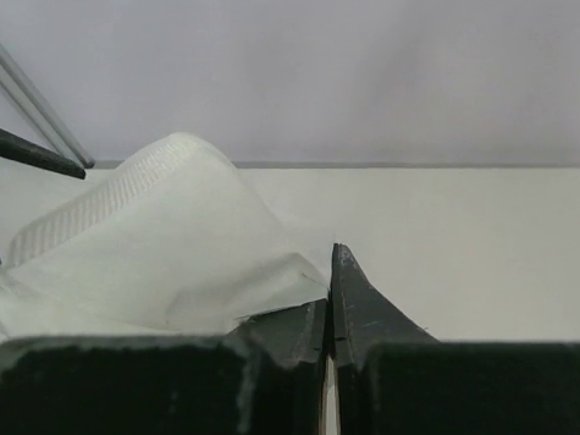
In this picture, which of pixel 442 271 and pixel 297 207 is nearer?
pixel 442 271

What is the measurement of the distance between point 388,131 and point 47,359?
60.6 centimetres

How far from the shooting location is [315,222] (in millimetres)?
607

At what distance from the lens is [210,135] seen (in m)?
0.715

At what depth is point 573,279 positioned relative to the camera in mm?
460

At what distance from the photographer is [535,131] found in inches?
21.41

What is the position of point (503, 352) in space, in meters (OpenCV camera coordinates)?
(0.015, 0.009, 0.032)

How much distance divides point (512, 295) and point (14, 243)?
0.458m

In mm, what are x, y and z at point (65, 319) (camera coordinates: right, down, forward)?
(-60, 27, 134)

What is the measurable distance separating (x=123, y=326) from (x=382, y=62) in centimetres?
47.3

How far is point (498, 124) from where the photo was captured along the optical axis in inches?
21.71

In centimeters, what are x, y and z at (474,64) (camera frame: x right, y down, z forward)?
(20.1, -16.8, 50.0)

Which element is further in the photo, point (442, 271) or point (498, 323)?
point (442, 271)

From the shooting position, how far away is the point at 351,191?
62.4 centimetres

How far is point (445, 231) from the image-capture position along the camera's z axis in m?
0.542

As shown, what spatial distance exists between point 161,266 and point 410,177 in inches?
20.45

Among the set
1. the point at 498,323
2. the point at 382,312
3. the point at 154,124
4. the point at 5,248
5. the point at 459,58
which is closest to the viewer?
the point at 382,312

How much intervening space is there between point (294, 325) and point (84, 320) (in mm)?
74

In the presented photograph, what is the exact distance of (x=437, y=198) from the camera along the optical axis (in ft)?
1.888

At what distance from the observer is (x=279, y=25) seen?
53.3 cm

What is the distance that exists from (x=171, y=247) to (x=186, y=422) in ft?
0.325

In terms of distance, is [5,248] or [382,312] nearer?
[382,312]

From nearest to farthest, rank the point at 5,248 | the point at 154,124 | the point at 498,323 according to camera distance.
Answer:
1. the point at 5,248
2. the point at 498,323
3. the point at 154,124
